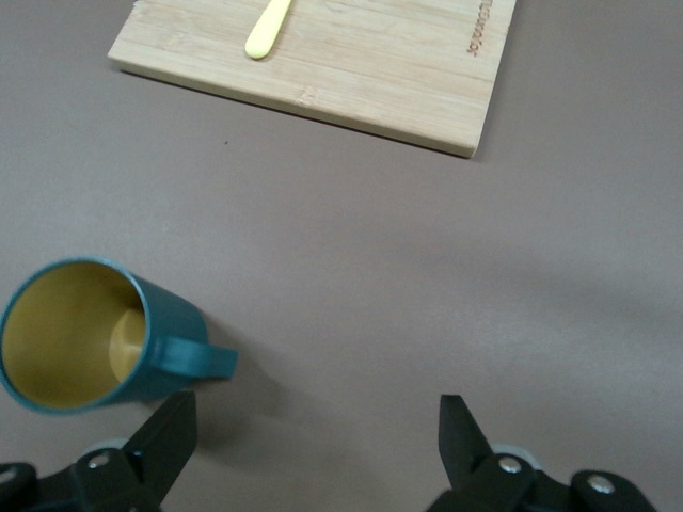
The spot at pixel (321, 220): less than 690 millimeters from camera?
Yes.

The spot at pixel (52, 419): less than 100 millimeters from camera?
No.

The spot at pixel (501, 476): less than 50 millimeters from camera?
No.

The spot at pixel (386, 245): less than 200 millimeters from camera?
No.

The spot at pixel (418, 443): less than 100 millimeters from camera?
No.

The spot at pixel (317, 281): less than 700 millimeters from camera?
Yes.

